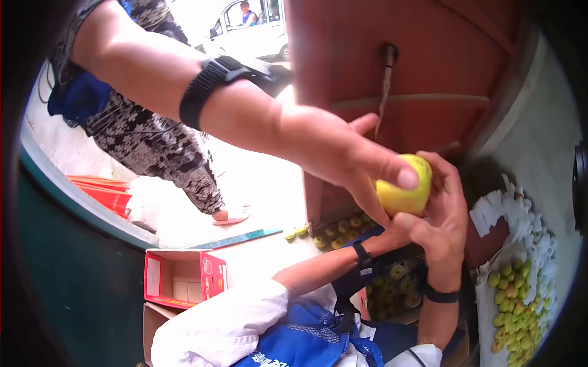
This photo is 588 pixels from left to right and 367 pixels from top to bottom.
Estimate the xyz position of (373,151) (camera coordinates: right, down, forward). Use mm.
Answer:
(48, -25, 119)

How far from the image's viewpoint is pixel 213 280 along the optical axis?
0.706m

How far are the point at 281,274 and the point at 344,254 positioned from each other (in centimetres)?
14.7

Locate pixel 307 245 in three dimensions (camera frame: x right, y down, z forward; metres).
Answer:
(0.026, 0.296, 0.942)

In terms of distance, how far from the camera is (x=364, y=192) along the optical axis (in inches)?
6.66

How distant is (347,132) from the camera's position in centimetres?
12.3

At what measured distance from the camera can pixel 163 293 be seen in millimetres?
712

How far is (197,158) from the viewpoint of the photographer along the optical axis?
1.635 feet

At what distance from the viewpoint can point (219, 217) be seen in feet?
3.209

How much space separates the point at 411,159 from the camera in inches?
6.57

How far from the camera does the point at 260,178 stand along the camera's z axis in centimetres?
114.2

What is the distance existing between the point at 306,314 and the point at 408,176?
36.4cm

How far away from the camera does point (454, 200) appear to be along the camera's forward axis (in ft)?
0.511

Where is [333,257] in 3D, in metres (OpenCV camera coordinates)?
(0.069, 0.153, 0.390)
